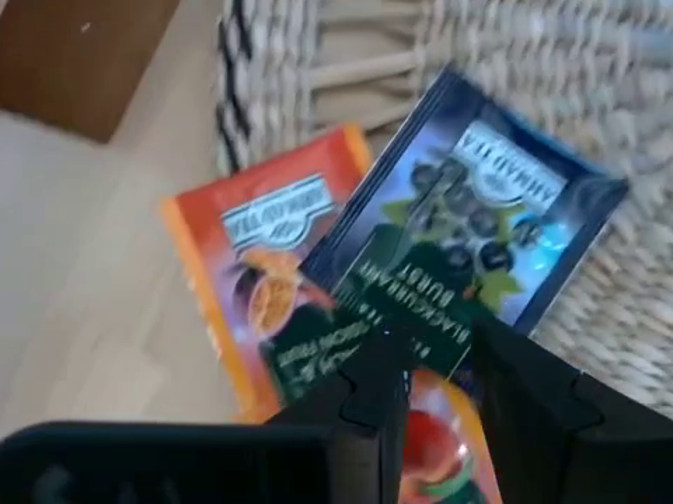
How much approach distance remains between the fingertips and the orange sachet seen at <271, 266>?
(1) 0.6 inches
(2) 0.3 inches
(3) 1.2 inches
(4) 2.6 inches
3
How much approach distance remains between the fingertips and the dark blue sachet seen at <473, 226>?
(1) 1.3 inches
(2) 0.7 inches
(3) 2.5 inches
1
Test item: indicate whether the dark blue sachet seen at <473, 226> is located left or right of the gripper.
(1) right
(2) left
1
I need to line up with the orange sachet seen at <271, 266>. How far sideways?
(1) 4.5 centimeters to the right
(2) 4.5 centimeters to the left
2
